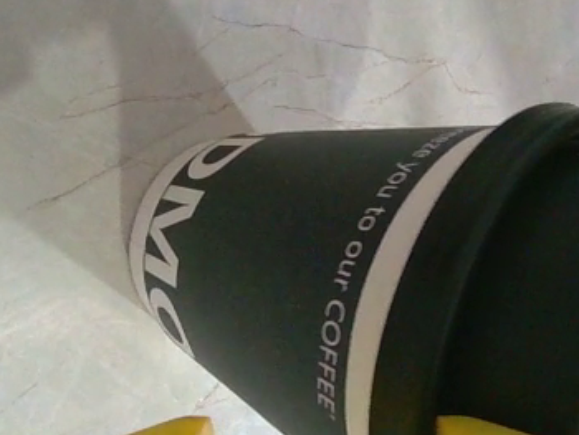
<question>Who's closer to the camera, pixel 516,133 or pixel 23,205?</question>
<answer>Pixel 516,133.</answer>
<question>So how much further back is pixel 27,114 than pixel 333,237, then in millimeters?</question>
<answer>47 mm.</answer>
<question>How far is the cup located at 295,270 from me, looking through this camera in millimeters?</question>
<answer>111 mm.</answer>
